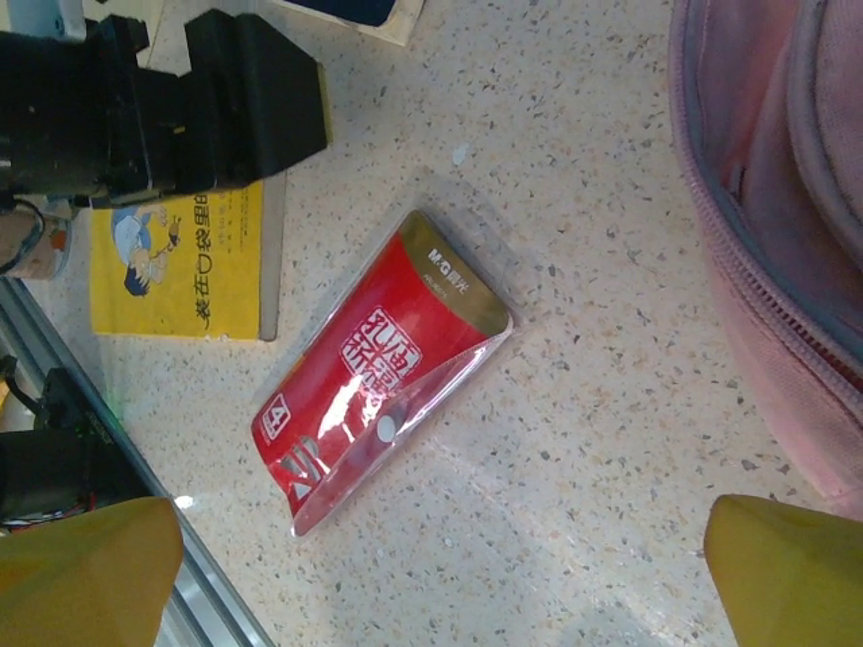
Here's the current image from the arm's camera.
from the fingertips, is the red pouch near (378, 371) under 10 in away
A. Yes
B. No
A.

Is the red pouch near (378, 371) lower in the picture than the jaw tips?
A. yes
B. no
B.

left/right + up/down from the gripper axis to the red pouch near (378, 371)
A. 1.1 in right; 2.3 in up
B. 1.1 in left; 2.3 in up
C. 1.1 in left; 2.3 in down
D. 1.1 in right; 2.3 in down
C.

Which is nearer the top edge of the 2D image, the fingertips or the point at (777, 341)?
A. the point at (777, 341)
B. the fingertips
A.

